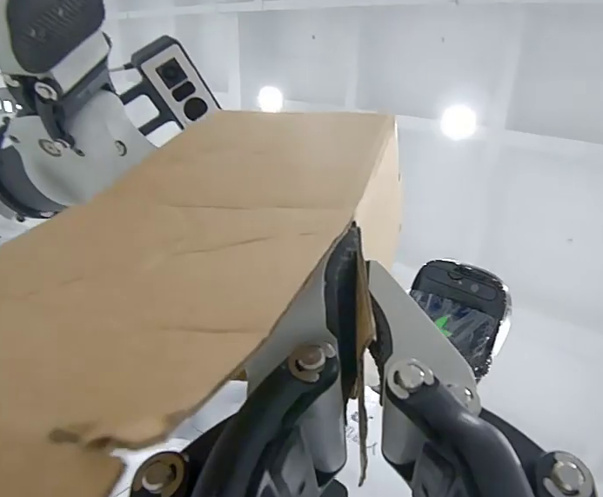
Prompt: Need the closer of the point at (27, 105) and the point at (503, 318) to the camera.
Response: the point at (27, 105)

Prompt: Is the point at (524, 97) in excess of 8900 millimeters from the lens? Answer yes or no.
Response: no

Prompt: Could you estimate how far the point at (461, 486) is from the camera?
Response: 66 millimeters

